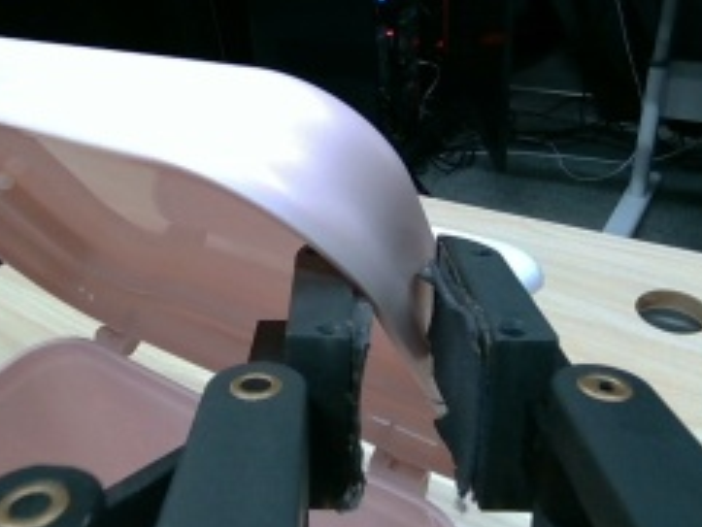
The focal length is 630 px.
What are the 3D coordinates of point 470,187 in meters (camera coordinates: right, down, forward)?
(0.360, -0.230, 1.918)

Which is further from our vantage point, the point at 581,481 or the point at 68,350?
the point at 68,350

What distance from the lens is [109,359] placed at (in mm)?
279

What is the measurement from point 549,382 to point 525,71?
2.359 metres

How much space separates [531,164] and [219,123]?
201.2 centimetres

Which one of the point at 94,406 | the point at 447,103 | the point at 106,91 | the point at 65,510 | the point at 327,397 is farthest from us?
the point at 447,103

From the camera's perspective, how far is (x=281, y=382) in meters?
0.069

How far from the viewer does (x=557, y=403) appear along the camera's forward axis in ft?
0.223

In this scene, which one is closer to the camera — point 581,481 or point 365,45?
point 581,481

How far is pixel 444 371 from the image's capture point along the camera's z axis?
0.294 ft

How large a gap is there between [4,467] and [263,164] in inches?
10.45

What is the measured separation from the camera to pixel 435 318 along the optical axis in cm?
9.6

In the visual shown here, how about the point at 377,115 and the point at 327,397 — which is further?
the point at 377,115

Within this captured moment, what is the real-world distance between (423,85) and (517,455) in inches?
82.70

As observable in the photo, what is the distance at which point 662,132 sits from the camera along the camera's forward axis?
181.7 cm

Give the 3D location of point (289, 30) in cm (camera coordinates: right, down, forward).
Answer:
(-15.9, -60.4, 161.8)

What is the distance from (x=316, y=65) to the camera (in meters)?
1.662

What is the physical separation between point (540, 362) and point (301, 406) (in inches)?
1.13

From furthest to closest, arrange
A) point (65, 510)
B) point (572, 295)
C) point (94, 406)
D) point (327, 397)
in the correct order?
point (572, 295) > point (94, 406) > point (327, 397) > point (65, 510)

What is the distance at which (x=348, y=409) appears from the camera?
0.250 ft

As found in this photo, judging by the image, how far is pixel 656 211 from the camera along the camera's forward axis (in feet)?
5.609

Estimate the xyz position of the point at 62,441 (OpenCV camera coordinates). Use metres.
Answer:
(-0.140, 0.086, 0.303)
